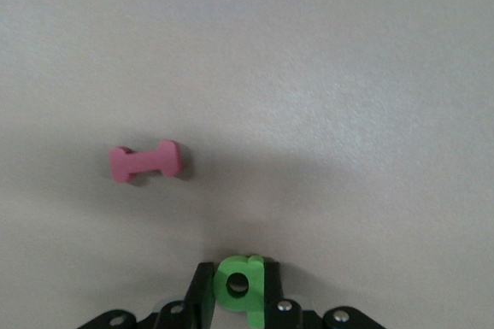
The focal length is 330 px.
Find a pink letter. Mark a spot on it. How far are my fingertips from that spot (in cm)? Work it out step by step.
Where the fingertips would meet: pixel (239, 280), depth: about 16.4 cm
Pink letter: pixel (145, 161), depth: about 14.8 cm
Ahead = object depth - fingertip depth = 14.8 - 16.4 = -1.6 cm
Right of the fingertips: about -4.1 cm
Down from the fingertips: about -5.9 cm
Distance = sqrt(ahead^2 + right^2 + down^2) = sqrt((-1.6)^2 + (-4.1)^2 + (-5.9)^2) = 7.4 cm
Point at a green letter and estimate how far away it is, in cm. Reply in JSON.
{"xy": [240, 288], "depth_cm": 15.5}
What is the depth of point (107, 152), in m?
0.156
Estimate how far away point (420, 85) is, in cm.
15.4
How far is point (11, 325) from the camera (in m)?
0.160
